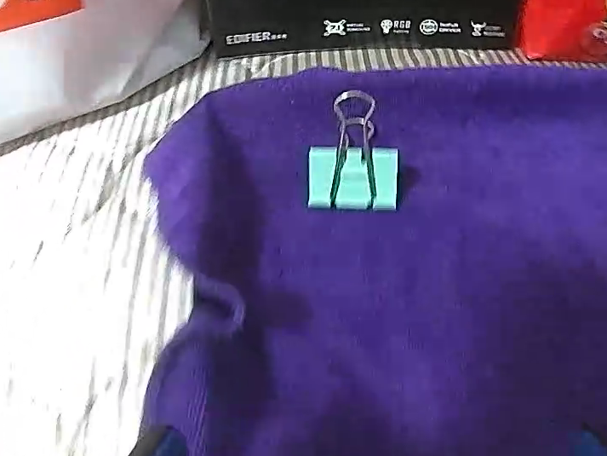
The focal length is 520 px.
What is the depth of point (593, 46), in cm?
32.5
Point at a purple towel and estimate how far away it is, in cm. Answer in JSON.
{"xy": [364, 381], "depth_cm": 19.8}
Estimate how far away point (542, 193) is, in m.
0.259
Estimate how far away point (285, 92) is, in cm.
24.8
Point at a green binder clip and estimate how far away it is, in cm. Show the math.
Pixel: (364, 181)
Edges: (309, 150), (397, 150)
Apparent span = 397 - 309 = 88 px
Actual span ≈ 4.0 cm
Distance = focal length × actual span / apparent span = 520 × 4.0 / 88 = 23.6 cm
